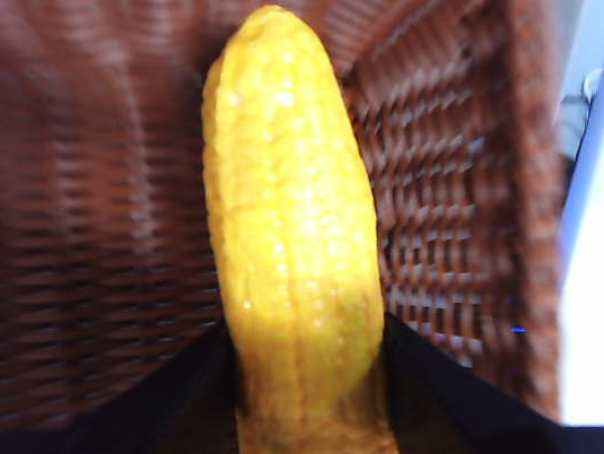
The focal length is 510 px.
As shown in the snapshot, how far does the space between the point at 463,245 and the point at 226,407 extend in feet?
0.366

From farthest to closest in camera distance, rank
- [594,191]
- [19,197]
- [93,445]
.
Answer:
[594,191] > [19,197] > [93,445]

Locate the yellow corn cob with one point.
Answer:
(291, 249)

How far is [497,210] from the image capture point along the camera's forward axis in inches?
7.05

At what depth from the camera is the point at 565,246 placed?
0.288 m

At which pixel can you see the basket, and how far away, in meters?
(77, 204), 0.171 meters

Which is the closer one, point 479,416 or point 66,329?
point 479,416

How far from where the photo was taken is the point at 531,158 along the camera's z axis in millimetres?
166

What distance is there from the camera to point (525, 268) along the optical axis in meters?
0.172

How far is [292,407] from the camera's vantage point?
10.8 cm

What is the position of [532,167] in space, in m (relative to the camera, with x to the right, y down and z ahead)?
(0.075, -0.019, 0.166)

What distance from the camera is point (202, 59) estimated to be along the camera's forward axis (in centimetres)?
17.8

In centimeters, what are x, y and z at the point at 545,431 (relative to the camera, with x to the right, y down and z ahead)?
(2.8, 2.3, 5.8)

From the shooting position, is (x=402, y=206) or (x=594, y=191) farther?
(x=594, y=191)

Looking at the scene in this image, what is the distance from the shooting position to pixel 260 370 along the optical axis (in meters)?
0.110

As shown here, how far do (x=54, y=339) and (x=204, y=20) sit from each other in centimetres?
11.3

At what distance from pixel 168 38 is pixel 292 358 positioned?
0.118 meters

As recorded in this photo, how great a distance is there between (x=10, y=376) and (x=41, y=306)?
0.023 meters

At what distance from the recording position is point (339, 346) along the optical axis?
0.109 m
